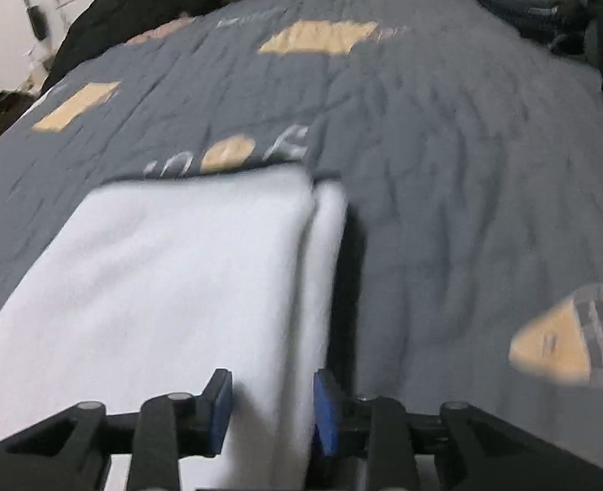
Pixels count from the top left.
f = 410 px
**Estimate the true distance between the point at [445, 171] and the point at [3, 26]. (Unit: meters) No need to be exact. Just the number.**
2.26

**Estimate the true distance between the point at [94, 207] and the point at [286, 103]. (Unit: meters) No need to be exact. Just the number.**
0.28

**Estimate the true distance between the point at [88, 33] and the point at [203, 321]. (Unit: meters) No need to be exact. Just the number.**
1.47

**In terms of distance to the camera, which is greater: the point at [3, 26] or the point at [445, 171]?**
point at [3, 26]

